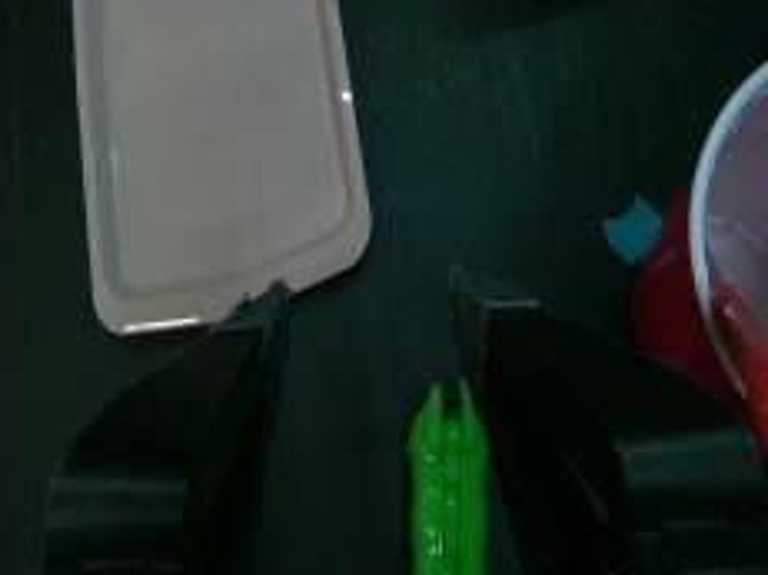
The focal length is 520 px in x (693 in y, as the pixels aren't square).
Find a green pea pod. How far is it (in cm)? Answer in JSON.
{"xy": [443, 506], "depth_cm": 22.7}
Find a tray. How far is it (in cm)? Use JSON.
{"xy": [217, 64], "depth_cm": 31.4}
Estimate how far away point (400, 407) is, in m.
0.26
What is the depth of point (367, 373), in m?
0.27
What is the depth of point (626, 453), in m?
0.07
